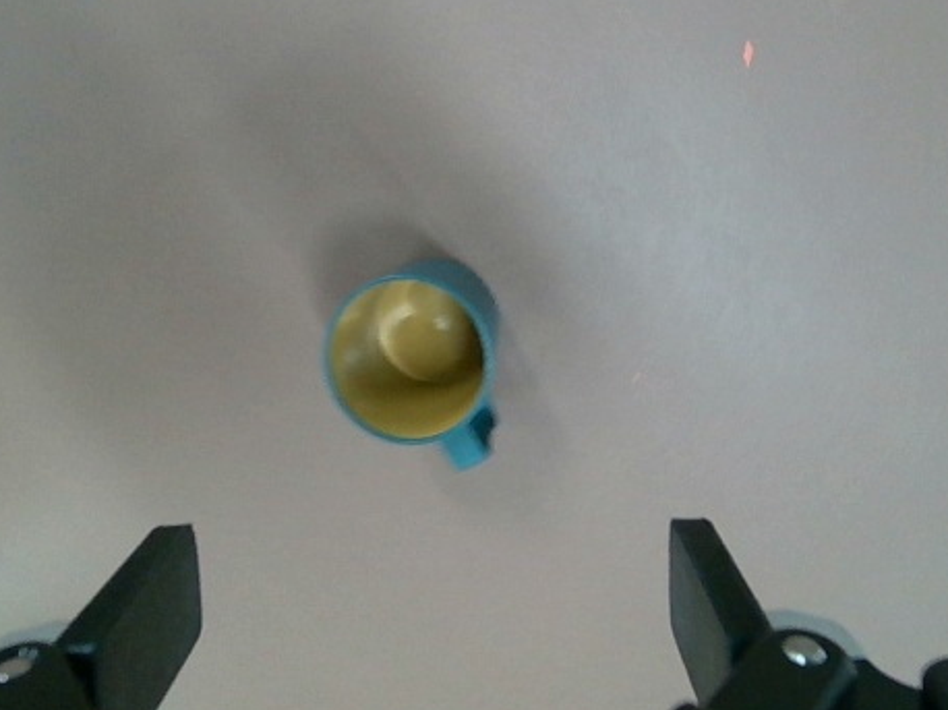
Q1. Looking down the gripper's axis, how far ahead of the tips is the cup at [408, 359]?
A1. ~304 mm

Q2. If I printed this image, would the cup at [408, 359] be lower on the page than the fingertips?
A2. no

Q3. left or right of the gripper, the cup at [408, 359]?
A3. left

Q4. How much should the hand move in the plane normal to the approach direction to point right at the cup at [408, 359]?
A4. 32 mm left, 44 mm down

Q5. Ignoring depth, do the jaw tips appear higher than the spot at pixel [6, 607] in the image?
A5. yes

